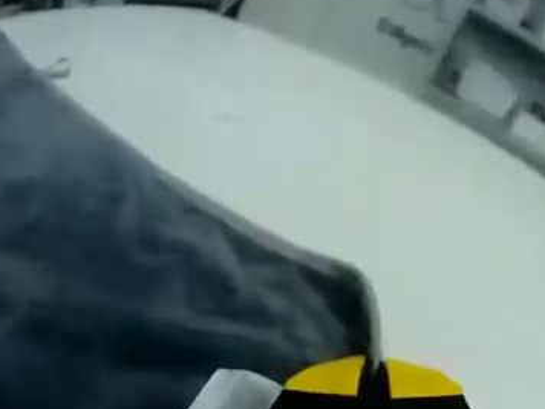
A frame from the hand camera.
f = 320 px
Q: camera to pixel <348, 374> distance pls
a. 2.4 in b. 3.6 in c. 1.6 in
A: b
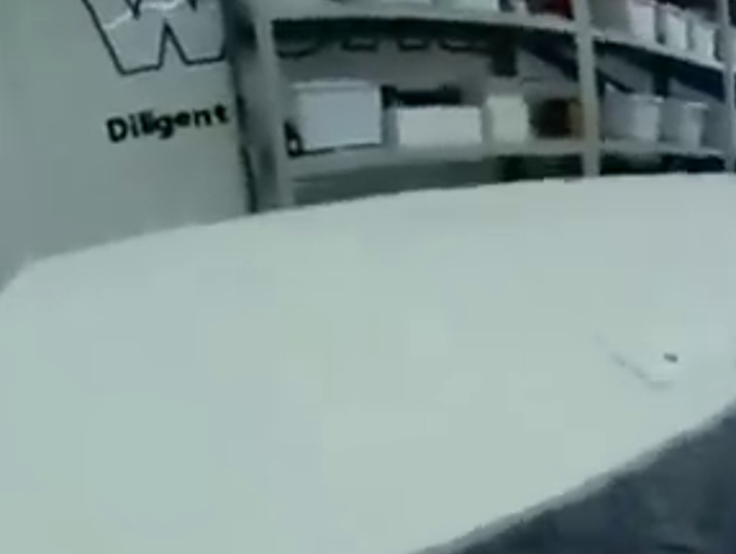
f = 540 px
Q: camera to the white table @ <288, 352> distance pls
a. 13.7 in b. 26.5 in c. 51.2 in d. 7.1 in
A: a
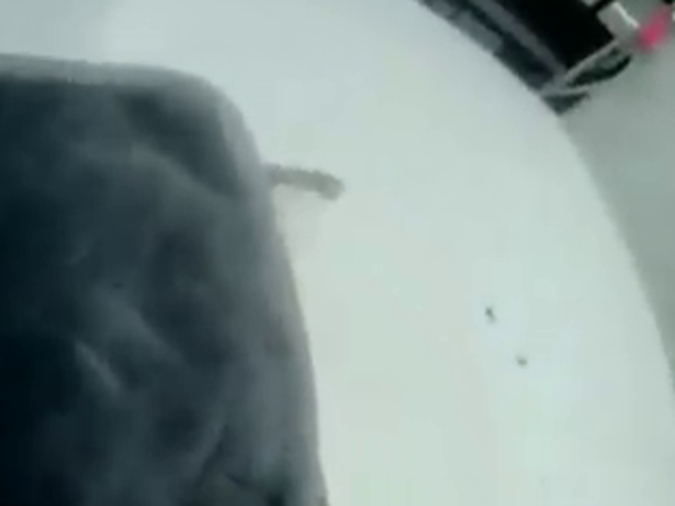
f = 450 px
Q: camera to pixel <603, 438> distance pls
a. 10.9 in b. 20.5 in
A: a
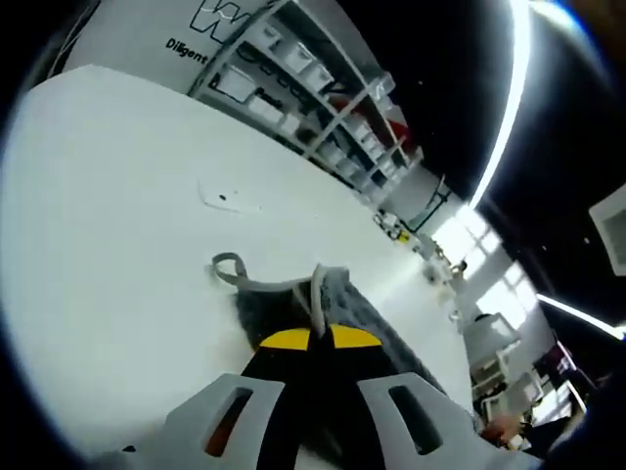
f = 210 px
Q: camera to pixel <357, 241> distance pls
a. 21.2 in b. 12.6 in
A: a
